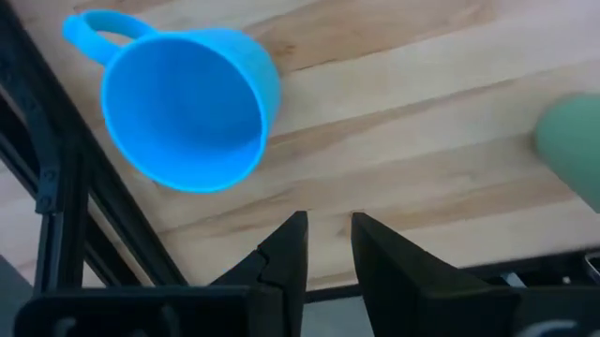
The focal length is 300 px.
Input: In end-effector terms, how much left/right and up/down until the tool tip points at the green cup? Answer in a sentence.
Output: 17.3 centimeters to the right and 1.2 centimeters up should do it.
Input: Teleop check — nudging the hand 4 centimeters forward, would it still be short of the green cup? Write 1 for yes and 0 for no.
Output: 1
